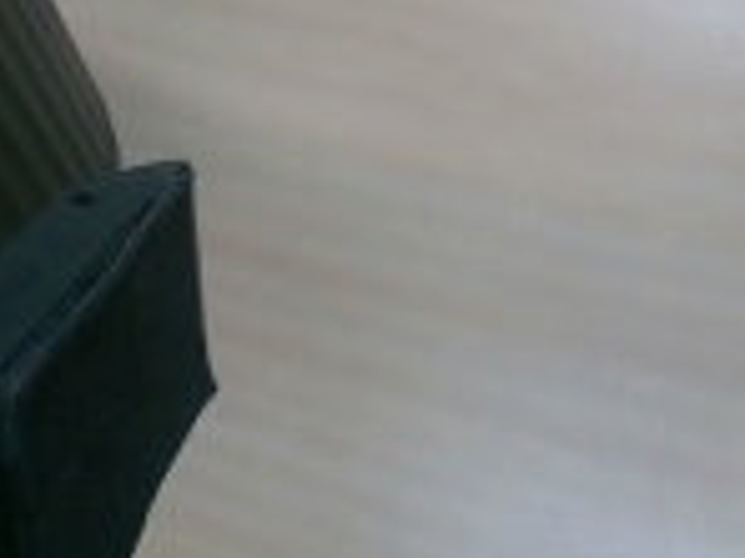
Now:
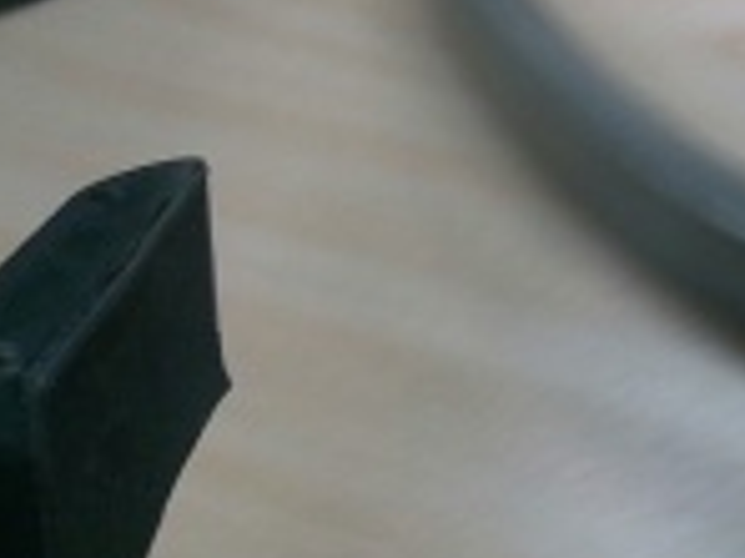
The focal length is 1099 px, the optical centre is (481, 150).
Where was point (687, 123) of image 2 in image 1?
out of view
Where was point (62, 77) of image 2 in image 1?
out of view
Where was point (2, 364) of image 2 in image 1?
on the gripper
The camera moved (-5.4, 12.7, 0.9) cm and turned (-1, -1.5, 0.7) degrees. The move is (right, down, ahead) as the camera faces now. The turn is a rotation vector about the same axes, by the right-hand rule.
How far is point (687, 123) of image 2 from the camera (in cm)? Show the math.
Same point in image 1: out of view, so can't triangulate
Depth by eye ≈ 16.9 cm
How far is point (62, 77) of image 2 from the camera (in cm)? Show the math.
Same point in image 1: out of view, so can't triangulate
Depth by eye ≈ 19.2 cm
